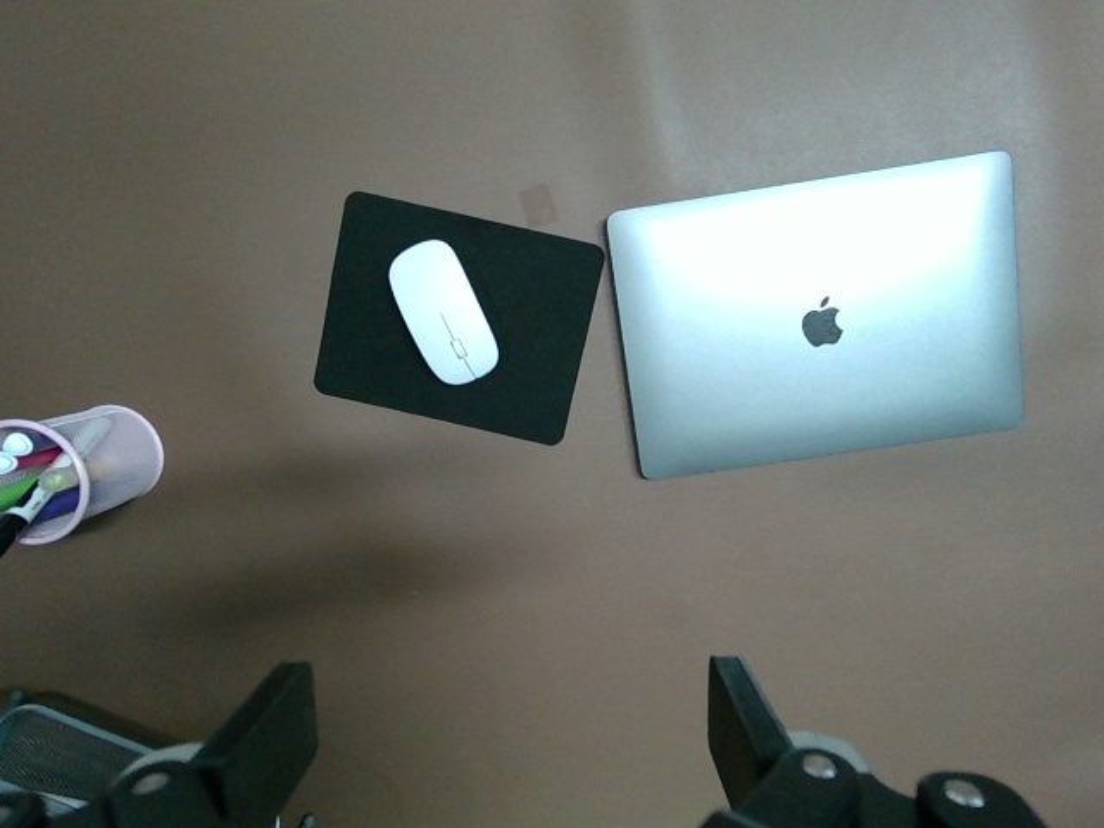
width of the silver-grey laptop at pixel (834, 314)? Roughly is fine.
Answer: Roughly 21 cm.
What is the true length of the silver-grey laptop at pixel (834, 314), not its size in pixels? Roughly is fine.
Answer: Roughly 30 cm.
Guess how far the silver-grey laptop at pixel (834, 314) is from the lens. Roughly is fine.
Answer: Roughly 51 cm.
